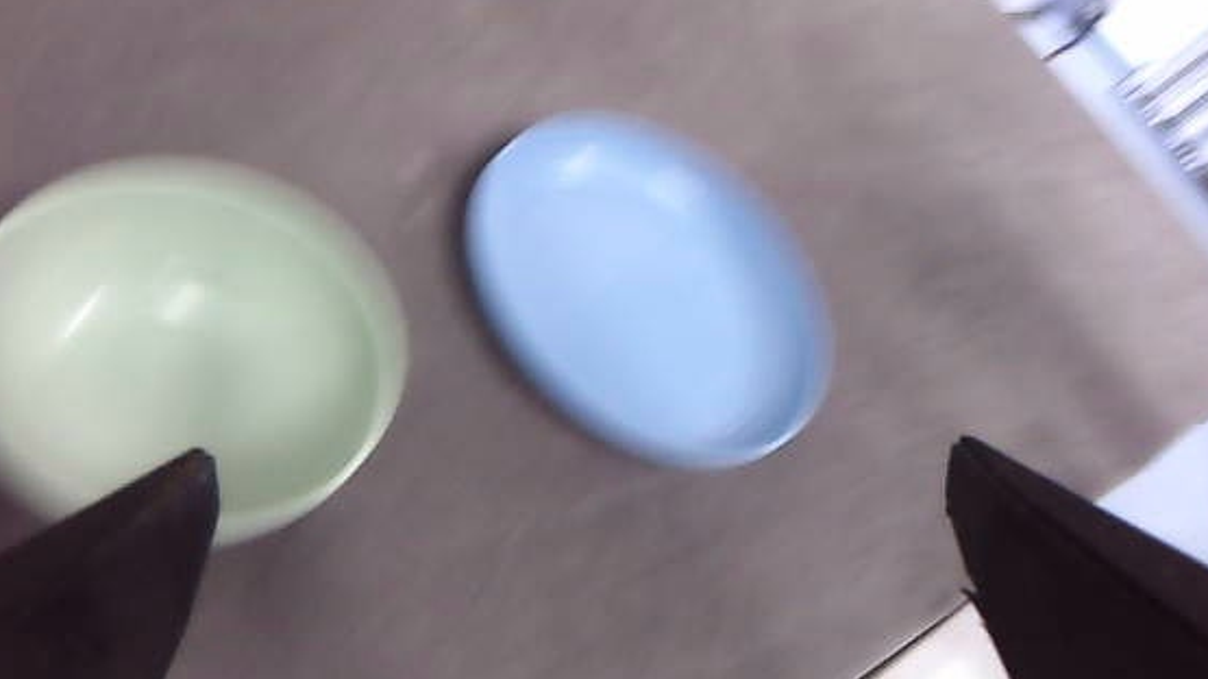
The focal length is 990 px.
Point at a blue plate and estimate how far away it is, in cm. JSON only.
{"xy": [645, 286], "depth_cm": 51.5}
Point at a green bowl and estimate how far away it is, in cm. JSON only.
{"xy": [162, 307], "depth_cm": 37.6}
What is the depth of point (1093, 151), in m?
0.912
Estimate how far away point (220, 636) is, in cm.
32.7
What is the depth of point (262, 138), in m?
0.453
